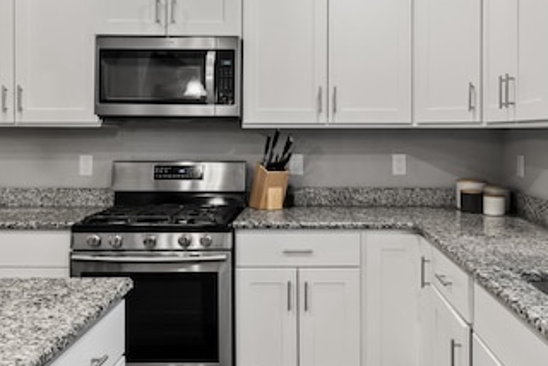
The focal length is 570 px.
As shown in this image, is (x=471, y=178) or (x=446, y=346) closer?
(x=446, y=346)

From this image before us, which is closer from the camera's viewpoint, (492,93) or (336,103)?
(492,93)

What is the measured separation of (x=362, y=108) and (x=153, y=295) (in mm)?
1359

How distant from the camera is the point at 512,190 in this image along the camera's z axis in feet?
9.82

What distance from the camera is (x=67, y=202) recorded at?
11.0 ft

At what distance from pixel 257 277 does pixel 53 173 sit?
1445mm

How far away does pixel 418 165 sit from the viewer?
3228 millimetres

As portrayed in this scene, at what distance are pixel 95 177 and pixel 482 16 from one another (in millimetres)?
2276

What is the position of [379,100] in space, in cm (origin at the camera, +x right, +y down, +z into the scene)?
(55, -43, 287)

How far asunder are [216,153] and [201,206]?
334mm

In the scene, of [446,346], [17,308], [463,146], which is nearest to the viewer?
[17,308]

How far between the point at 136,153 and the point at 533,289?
240 centimetres

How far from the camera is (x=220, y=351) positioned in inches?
107

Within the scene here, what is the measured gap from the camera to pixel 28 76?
118 inches

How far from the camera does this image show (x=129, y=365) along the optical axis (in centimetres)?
272

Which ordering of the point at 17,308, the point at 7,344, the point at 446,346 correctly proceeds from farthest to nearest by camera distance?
1. the point at 446,346
2. the point at 17,308
3. the point at 7,344

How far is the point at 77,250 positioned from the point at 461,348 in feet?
5.68

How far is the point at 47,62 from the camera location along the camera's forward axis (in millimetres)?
2993

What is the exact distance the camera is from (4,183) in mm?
3389

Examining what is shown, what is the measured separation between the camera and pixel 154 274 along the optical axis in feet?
8.78

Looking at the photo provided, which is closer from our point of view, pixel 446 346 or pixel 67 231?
pixel 446 346

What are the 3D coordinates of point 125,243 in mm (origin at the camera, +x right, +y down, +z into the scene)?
(-667, 269, 2666)

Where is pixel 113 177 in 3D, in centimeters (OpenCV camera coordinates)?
(-89, -4, 327)
